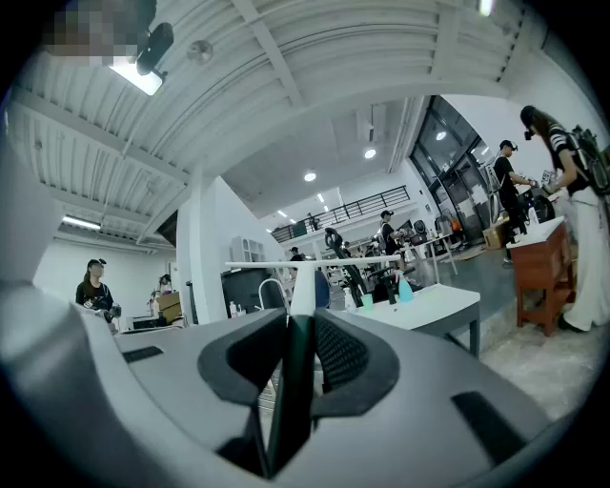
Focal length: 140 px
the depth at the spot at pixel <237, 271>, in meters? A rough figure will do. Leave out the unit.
1.4
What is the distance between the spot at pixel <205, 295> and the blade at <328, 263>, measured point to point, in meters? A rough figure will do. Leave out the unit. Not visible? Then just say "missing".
1.5
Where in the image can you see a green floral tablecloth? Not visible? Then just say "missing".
missing
